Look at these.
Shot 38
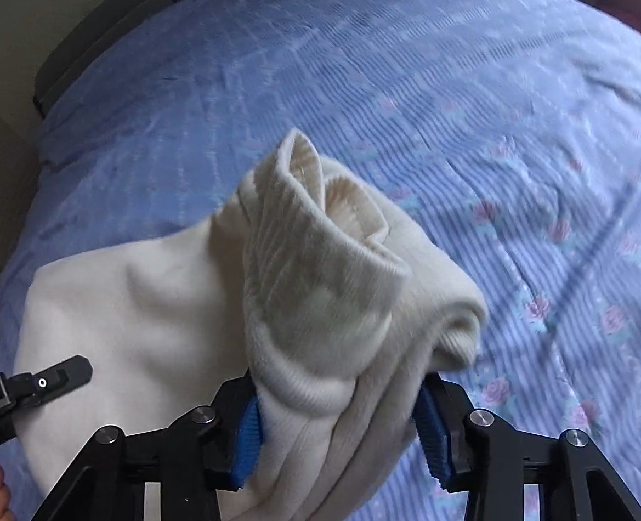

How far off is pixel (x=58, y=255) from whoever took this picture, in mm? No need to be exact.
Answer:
502 millimeters
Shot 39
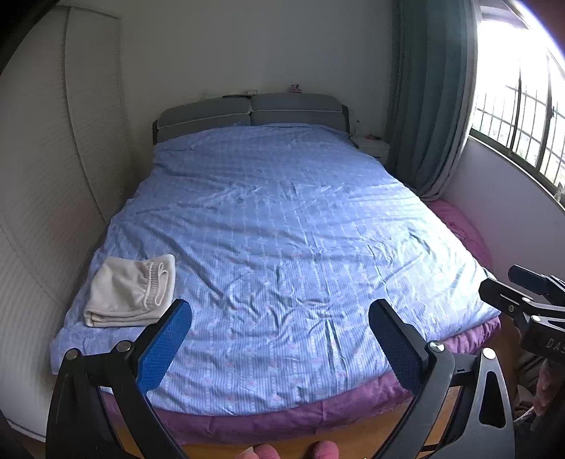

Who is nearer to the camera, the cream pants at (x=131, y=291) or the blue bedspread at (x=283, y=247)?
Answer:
The cream pants
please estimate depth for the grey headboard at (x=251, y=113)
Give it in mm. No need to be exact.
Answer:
1646 millimeters
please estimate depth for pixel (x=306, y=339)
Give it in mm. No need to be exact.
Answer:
492 millimeters
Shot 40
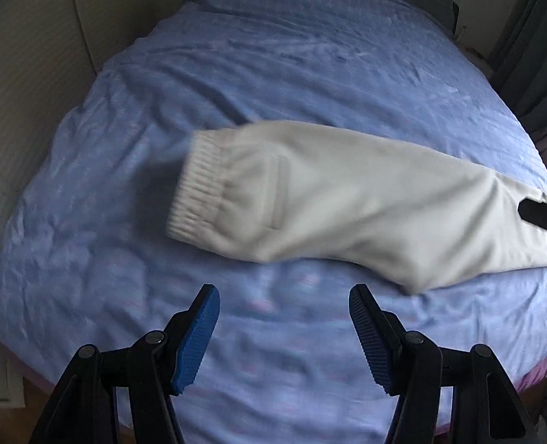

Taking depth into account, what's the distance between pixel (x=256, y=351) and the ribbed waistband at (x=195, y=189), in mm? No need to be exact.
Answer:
210 millimeters
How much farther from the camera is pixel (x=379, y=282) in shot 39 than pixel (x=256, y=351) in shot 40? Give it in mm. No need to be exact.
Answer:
333 millimeters
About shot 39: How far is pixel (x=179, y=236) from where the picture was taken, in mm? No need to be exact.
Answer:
744 millimeters
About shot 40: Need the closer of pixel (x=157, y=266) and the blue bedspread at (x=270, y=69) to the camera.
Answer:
Pixel (x=157, y=266)
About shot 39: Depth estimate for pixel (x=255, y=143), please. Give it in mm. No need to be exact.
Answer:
1416 millimeters
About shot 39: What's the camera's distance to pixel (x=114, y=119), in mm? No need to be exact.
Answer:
1420 millimeters
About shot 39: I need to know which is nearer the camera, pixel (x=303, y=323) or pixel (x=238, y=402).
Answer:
Pixel (x=238, y=402)
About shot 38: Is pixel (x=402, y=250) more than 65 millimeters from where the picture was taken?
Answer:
Yes
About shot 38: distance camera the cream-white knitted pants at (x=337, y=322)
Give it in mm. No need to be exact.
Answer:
91 millimeters
